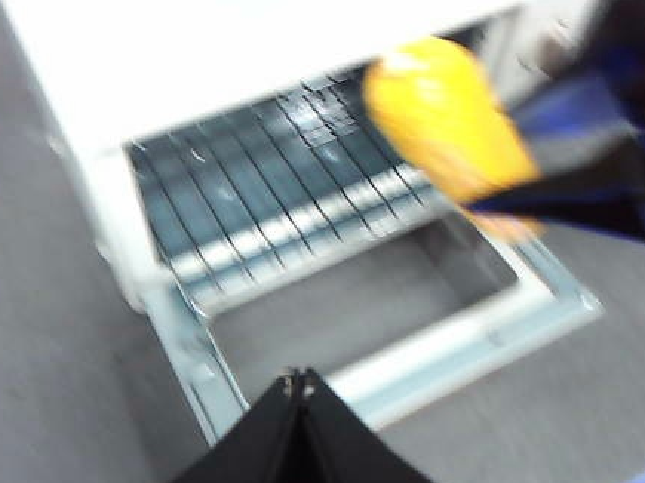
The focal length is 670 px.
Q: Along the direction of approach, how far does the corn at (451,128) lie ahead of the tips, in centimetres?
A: 25.6 centimetres
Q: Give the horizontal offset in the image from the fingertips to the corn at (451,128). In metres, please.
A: right 0.081 metres
